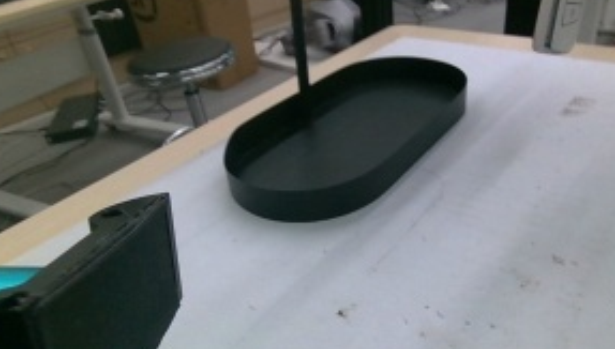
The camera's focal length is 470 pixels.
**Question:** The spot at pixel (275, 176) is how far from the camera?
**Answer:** around 0.423 m

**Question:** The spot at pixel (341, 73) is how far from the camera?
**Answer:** around 0.546 m

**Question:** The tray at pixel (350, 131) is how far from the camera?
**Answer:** around 0.476 m

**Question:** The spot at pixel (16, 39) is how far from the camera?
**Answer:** around 1.914 m

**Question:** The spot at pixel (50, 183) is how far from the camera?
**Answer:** around 1.922 m

